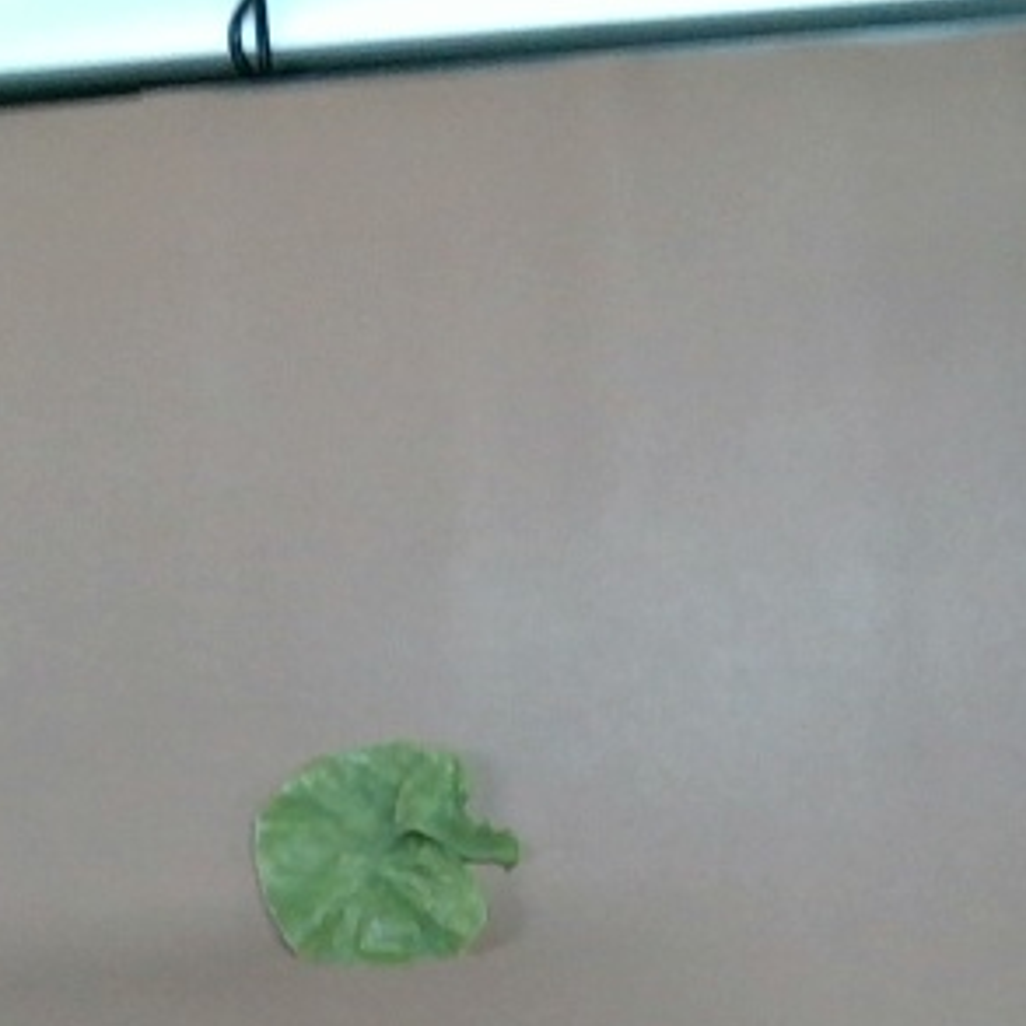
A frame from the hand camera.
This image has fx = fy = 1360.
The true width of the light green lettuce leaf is 4.7 inches.
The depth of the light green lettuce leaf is 24.5 inches.
